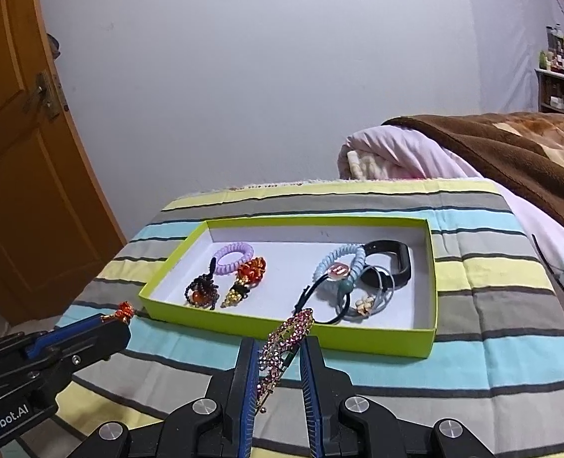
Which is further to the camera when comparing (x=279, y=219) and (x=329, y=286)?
(x=279, y=219)

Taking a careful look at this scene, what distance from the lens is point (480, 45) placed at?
1.287 m

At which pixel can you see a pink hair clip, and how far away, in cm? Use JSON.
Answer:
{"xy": [286, 341], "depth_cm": 13.0}

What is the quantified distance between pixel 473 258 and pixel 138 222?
1.487m

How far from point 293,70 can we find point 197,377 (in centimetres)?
132.2

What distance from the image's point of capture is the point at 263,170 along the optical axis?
1.447 meters

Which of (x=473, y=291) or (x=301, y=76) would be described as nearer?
(x=473, y=291)

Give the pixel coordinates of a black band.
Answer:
[394,256]

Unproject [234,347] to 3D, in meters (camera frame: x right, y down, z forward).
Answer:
(-0.042, 0.102, 0.250)

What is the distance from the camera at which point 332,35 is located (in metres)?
1.192

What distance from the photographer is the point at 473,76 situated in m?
1.378

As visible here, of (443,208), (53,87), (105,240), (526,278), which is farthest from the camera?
(105,240)

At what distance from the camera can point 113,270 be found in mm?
410

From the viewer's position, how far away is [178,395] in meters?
0.216

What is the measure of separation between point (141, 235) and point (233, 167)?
0.969 metres

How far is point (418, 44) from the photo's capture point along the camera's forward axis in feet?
4.132

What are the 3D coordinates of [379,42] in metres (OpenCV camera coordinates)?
(0.466, -0.914, 1.235)

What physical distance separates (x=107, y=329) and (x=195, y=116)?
128.4 centimetres

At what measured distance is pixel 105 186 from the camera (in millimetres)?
1318
